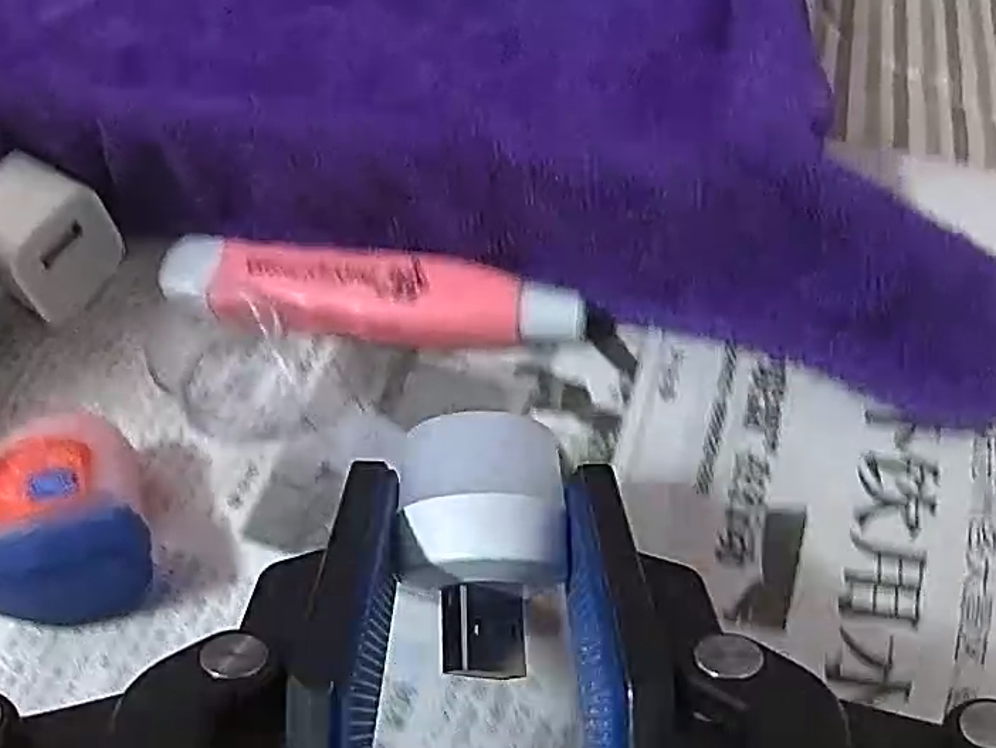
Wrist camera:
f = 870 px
Question: Which direction, left or right, would a camera pan that heads toward the white charger?
A: left B: right
Answer: A

Question: Would taping a card over the left half of the image leave the pink-and-blue jar mostly uncovered?
A: no B: yes
Answer: A

Question: Which has fewer pixel columns between it and the image's left edge: the white USB light or the white charger?
A: the white USB light B: the white charger
Answer: B

Question: Pushing the white USB light over toward the pink-and-blue jar: left or right, camera view?
A: right B: left
Answer: B

Question: When rendering a z-buffer whose values increase with distance from the camera, which has the smaller value, the white USB light or the white charger?
A: the white charger B: the white USB light
Answer: B

Question: Suppose a haze effect is added that grows stronger toward the top of the picture; which of the pink-and-blue jar or the white charger looks hazier?
A: the pink-and-blue jar B: the white charger
Answer: B

